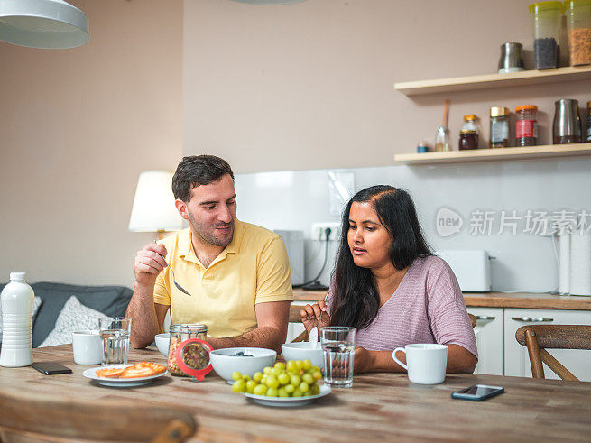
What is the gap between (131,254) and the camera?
13.8 feet

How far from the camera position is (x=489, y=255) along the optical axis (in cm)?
330

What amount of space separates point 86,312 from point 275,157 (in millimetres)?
1378

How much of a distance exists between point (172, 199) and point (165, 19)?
1327 millimetres

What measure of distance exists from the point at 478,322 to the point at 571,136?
99cm

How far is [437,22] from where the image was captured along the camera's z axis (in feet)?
11.3

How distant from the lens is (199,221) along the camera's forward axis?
2.08 metres

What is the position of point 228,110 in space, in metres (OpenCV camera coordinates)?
(-0.40, -0.67, 3.88)

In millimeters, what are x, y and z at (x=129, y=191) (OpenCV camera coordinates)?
(-1113, -200, 4272)

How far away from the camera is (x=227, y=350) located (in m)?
1.43

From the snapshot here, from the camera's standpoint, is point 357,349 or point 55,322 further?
point 55,322

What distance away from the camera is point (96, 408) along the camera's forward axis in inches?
29.6

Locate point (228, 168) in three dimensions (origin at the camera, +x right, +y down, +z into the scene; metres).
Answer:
(-0.22, -0.18, 2.13)

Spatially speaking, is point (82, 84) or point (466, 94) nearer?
point (466, 94)

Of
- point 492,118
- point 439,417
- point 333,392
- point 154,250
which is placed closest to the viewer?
point 439,417

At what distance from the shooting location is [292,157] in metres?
3.73

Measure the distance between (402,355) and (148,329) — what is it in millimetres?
784

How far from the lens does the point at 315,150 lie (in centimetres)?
368

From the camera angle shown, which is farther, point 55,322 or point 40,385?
point 55,322

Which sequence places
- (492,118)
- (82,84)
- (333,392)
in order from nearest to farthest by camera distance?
(333,392), (492,118), (82,84)

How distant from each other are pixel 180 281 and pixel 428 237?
1.69 m

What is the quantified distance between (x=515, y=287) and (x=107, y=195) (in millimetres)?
2675

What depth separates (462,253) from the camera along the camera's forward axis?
3024 mm
